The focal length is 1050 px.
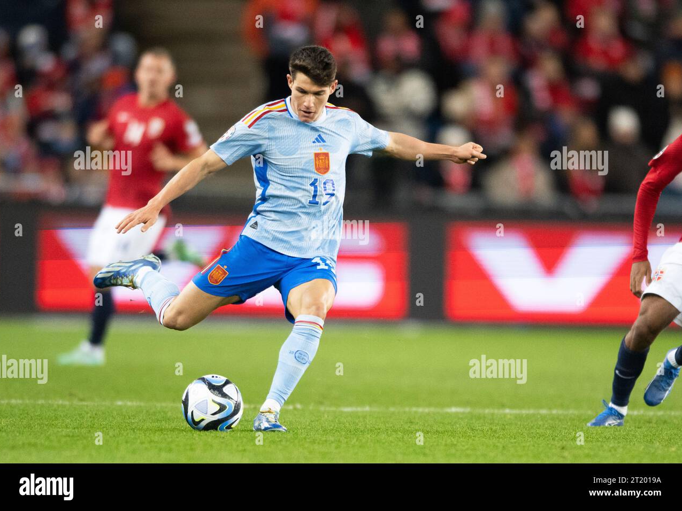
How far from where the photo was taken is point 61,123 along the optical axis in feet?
51.9

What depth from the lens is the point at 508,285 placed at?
13892mm

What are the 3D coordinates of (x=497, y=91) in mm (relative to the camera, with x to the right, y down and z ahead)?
(2429, -2541, 16205)

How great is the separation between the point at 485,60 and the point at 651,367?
729 cm

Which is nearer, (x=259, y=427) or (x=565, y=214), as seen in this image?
(x=259, y=427)

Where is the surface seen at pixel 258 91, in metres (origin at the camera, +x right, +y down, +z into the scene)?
(-1.42, -2.82, 17.94)

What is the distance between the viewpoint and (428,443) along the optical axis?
6168mm

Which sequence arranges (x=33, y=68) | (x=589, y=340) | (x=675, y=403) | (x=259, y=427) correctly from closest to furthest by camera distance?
(x=259, y=427), (x=675, y=403), (x=589, y=340), (x=33, y=68)

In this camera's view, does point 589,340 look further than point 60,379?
Yes

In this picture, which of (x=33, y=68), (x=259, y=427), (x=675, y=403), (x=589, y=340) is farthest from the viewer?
(x=33, y=68)

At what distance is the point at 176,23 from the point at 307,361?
43.3 ft

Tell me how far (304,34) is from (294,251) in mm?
10011

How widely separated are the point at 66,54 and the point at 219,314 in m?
5.27

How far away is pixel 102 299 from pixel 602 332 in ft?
22.9

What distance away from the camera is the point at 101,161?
1358 centimetres

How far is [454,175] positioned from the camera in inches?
605

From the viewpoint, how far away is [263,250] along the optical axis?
6.78 meters

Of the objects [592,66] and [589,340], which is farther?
[592,66]

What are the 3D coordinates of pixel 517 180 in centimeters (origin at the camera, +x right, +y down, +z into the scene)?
(256, -108, 1516)

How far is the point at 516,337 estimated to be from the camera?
13478mm

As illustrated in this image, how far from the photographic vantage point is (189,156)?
10.0 m

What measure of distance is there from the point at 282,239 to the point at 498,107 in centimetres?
1016

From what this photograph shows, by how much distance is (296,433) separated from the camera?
6.37 meters
